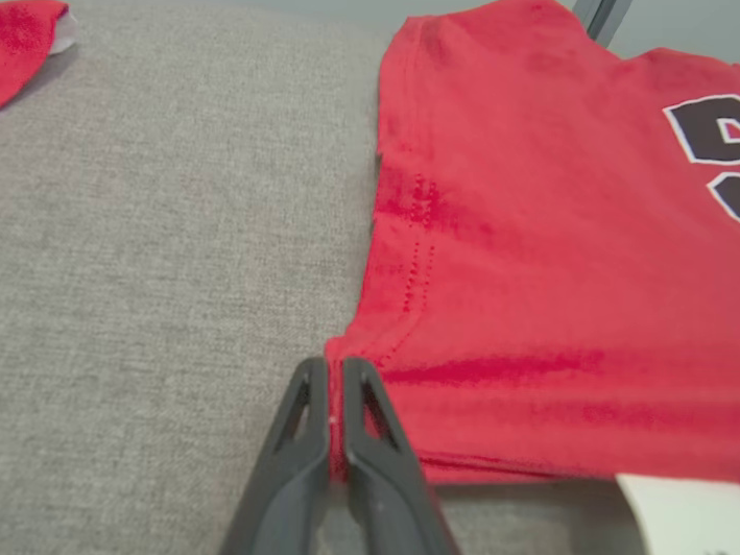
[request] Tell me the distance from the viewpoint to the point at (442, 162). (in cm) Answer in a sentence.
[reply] The range from the camera to the point at (442, 162) is 19.4cm.
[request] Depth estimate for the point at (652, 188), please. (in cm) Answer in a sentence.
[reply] From the viewpoint of this photo, the point at (652, 188) is 21.3cm away.
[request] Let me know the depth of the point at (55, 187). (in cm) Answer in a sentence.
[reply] From where the picture was taken, the point at (55, 187) is about 15.0cm away.
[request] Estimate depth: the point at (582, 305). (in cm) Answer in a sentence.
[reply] The point at (582, 305) lies at roughly 15.3cm from the camera.
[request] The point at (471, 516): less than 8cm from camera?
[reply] No
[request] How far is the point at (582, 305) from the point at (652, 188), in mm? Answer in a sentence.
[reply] From the point at (582, 305) to the point at (652, 188) it is 89mm.
